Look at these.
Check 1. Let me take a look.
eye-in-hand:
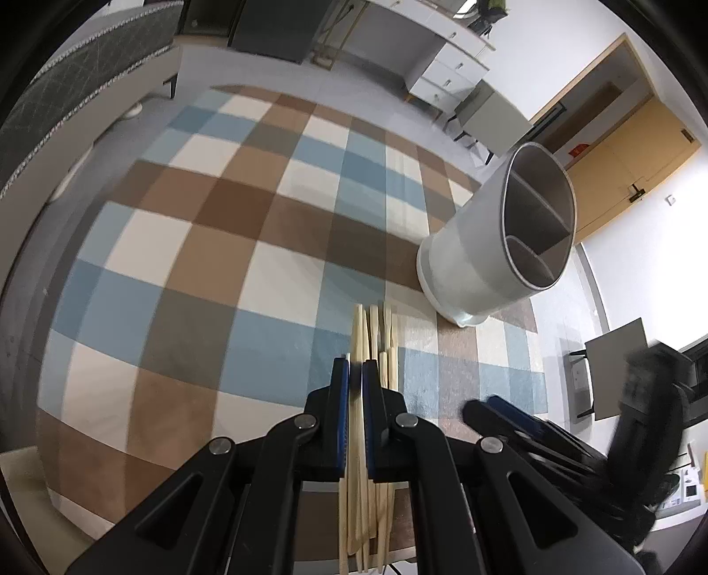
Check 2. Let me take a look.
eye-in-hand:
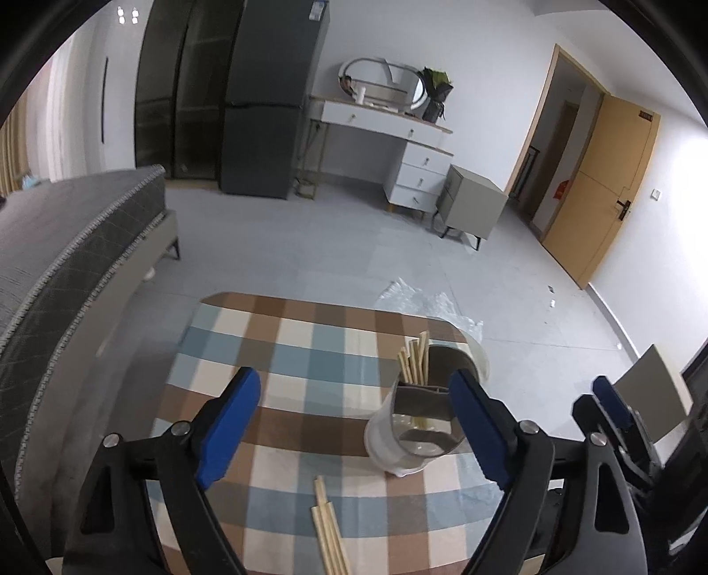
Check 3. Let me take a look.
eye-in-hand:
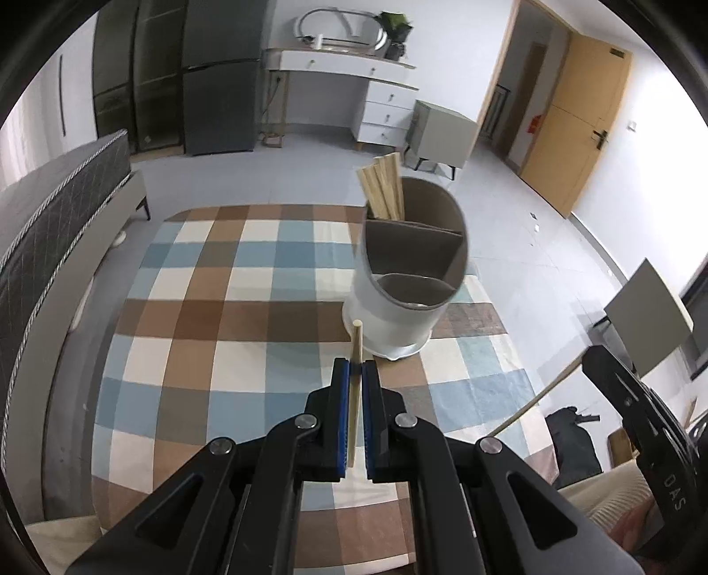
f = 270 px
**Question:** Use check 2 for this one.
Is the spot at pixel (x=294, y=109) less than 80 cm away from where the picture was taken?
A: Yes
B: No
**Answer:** B

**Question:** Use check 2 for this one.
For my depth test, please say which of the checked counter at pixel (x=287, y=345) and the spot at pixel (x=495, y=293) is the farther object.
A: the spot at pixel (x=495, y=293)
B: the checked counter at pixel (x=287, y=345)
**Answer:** A

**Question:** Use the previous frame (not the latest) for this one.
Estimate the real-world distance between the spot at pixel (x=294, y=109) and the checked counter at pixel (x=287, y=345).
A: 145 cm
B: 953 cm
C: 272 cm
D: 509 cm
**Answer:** A

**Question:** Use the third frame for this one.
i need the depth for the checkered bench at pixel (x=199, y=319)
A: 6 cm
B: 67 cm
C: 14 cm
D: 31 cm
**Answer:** D

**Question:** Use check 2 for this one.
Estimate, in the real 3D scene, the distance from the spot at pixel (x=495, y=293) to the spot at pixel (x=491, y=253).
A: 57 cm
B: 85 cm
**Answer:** A

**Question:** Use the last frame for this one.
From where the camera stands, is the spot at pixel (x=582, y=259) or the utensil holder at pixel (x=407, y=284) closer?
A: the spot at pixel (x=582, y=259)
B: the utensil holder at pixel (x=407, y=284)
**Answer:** B

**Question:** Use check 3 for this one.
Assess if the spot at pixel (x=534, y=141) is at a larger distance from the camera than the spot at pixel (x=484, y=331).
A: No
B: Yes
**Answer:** B

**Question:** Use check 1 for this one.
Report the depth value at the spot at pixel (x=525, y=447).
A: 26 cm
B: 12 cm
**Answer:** B

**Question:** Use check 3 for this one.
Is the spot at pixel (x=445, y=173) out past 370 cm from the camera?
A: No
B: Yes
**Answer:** A

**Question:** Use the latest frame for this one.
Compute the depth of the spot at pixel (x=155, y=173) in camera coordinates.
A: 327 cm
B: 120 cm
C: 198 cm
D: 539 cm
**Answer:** B

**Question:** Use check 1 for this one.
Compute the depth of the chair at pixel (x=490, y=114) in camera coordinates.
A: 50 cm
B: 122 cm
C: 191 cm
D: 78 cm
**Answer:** B

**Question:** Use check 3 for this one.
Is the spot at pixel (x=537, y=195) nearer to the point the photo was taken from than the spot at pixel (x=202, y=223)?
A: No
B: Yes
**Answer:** A

